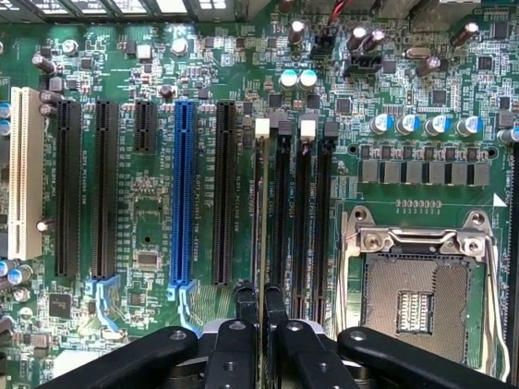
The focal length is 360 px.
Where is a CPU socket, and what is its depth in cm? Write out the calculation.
Location: (414, 293)
Edge pixels: (336, 287), (497, 292)
Apparent size = √((497 − 336)² + (292 − 287)²) = 161 px
Physical size ≈ 7.4 cm
Depth = focal length × physical size ÷ apparent size = 360 × 7.4 ÷ 161 = 16.5 cm
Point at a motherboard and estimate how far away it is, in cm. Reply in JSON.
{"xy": [147, 210], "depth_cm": 18.9}
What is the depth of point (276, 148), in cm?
16.9
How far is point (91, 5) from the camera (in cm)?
17.4
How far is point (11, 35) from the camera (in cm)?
19.2
